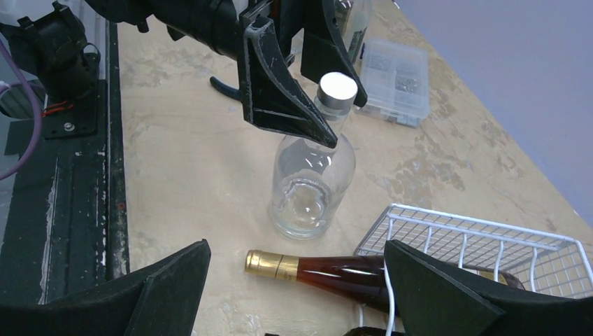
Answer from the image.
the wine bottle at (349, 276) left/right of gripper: right
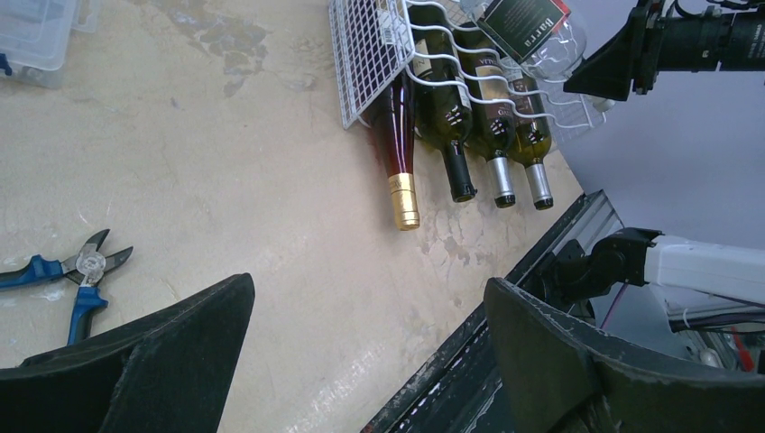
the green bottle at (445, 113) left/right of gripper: right
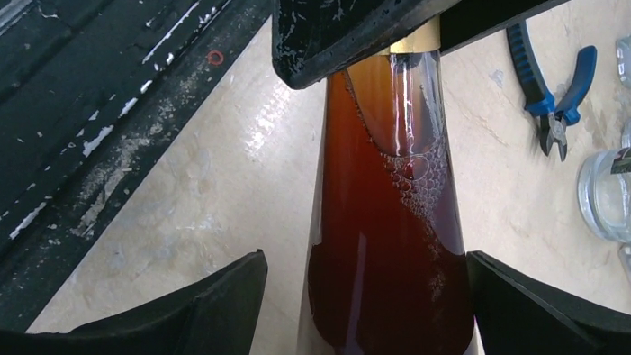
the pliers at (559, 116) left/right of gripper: right
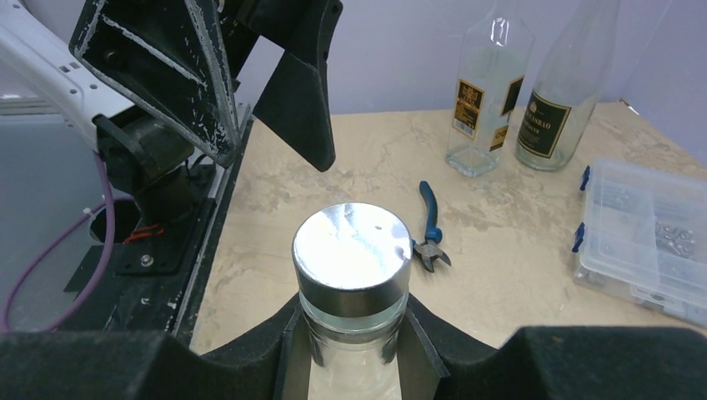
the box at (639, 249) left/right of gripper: right
